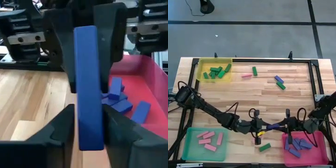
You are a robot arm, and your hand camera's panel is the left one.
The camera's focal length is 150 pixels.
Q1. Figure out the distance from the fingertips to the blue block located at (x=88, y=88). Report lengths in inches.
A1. The fingertips are 1.1 in from the blue block located at (x=88, y=88).

